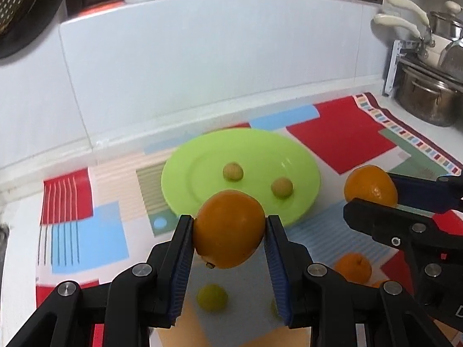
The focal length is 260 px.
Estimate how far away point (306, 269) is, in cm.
7.9
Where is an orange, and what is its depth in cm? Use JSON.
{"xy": [228, 230], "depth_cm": 10.3}
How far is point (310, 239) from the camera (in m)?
0.278
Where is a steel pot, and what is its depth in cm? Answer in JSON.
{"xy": [425, 96], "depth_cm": 46.7}
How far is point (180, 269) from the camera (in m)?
0.085
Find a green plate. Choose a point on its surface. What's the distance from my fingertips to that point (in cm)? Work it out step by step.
Where the fingertips would meet: pixel (228, 223), depth ≈ 13.1 cm
Green plate: pixel (268, 157), depth ≈ 39.3 cm
Ahead = object depth - fingertip depth = 39.3 - 13.1 = 26.2 cm
Right of the fingertips ≈ 6.0 cm
Down from the fingertips ≈ -3.4 cm
Straight-line distance = √(ahead² + right² + down²) = √(26.2² + 6.0² + (-3.4)²) = 27.1 cm
